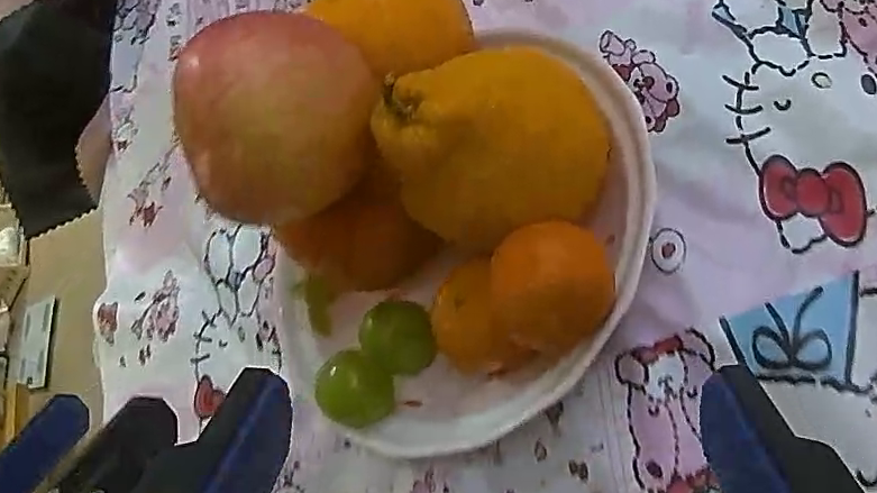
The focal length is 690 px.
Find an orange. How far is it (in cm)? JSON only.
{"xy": [550, 268], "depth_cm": 22.8}
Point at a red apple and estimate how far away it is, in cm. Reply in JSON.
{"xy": [275, 97], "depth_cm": 21.9}
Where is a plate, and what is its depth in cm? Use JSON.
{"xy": [444, 411], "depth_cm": 27.8}
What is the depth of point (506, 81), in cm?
24.5
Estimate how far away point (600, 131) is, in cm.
26.7
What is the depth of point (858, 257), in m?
0.22
